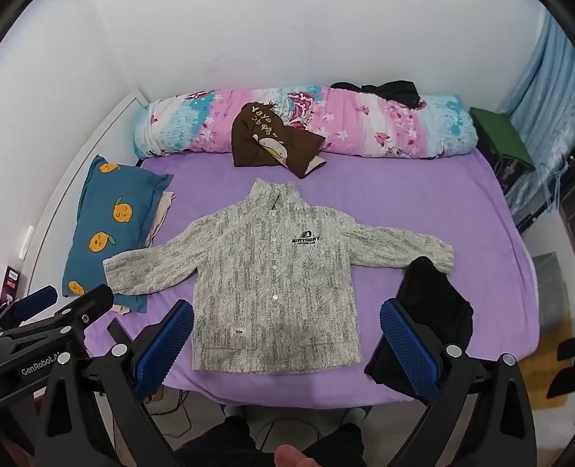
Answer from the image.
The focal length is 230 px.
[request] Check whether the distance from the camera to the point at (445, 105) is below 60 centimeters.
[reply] no
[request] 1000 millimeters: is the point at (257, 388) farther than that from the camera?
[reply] no
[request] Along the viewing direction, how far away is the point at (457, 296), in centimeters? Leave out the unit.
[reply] 51.3
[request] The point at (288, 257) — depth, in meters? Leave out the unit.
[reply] 0.757
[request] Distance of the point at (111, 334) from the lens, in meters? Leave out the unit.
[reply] 0.646
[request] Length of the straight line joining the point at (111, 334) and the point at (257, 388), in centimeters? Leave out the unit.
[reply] 61.7
